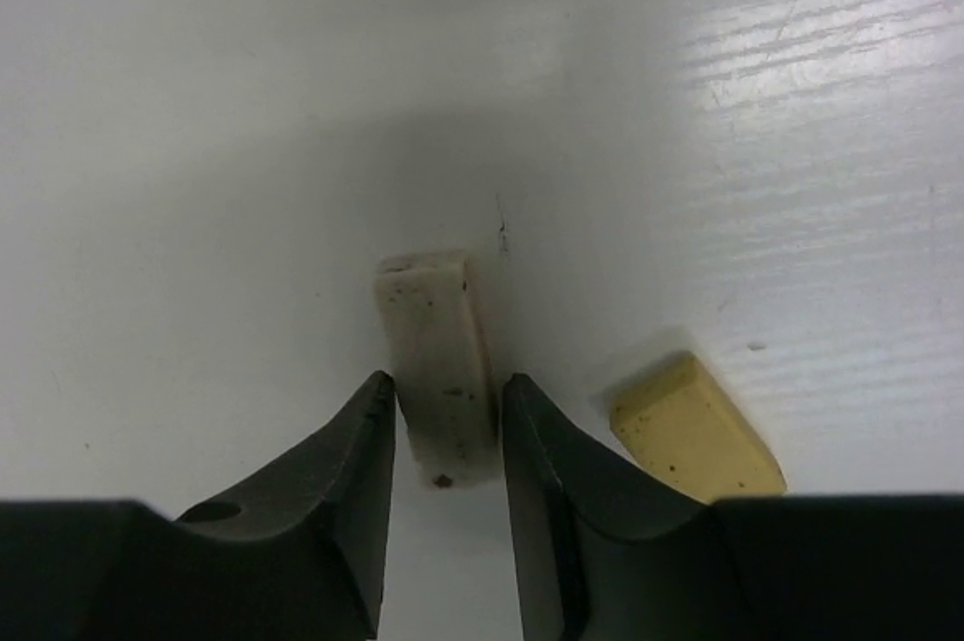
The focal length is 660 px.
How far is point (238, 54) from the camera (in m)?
0.133
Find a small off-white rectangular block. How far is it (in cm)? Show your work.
Pixel: (436, 348)
Opposite edges: (418, 254), (460, 484)
Size in the image = sqrt((460 - 418)^2 + (484 - 254)^2) = 234 px
Real size ≈ 5.1 cm
Depth = focal length * real size / size in the image = 660 * 5.1 / 234 = 14.4 cm
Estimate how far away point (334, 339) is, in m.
0.153
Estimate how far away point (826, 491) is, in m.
0.146
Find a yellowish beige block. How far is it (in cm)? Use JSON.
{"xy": [697, 428], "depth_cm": 13.2}
